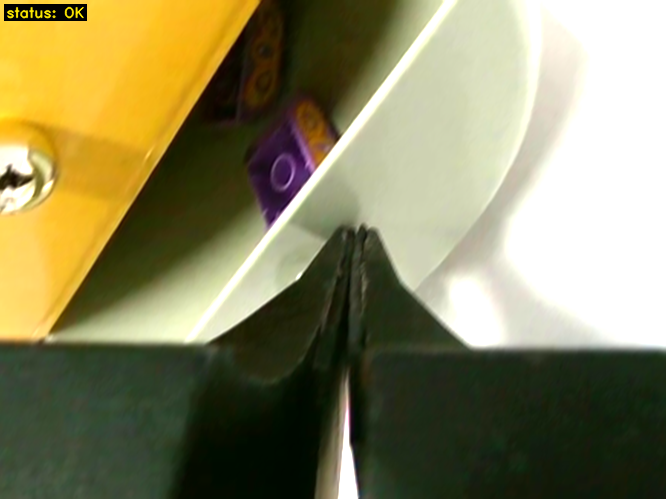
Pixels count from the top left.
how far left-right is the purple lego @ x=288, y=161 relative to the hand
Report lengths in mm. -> 29 left
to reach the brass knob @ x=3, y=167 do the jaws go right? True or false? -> false
